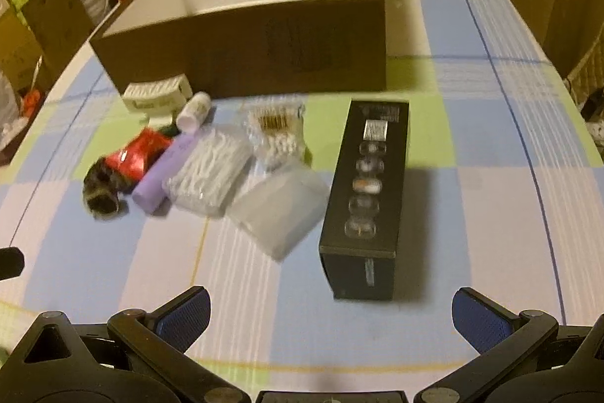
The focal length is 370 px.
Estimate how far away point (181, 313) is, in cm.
10.4
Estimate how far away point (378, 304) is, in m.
0.260
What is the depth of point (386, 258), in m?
0.200
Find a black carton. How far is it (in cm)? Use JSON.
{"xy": [358, 244], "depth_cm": 20.3}
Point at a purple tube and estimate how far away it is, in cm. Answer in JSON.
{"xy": [149, 195], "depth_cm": 31.1}
